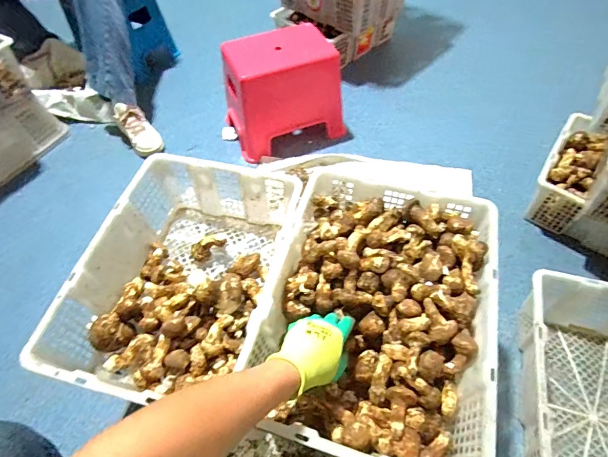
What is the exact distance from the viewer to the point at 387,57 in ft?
6.98

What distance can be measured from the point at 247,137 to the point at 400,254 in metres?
0.80

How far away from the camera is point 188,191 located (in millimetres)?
1008

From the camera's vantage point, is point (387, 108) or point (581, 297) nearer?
point (581, 297)

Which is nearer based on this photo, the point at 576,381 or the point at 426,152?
the point at 576,381

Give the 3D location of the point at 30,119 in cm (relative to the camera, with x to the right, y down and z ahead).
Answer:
(-104.1, -41.5, 143.8)

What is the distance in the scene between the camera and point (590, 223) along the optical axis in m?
1.07

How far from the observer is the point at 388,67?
2.15 meters

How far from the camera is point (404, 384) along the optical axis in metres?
0.59

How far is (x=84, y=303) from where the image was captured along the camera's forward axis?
71.1 cm

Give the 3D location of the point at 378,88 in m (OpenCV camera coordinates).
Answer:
(0.330, -0.625, 1.683)

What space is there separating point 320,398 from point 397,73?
1.95 meters

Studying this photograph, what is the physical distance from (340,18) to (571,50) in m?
1.01

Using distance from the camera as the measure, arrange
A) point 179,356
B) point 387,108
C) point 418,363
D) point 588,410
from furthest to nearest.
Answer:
point 387,108
point 588,410
point 179,356
point 418,363

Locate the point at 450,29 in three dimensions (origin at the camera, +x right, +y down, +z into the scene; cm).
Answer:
(79.6, -107.9, 204.7)

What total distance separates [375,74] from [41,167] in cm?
170.3

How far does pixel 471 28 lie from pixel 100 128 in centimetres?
188.5

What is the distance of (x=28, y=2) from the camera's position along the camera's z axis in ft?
5.16

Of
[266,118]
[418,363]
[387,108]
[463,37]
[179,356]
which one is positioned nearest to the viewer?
[418,363]

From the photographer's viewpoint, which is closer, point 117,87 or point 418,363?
point 418,363

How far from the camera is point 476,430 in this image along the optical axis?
0.52 m

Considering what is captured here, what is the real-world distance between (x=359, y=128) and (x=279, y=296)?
3.331 ft

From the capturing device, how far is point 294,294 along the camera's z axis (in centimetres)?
66.8
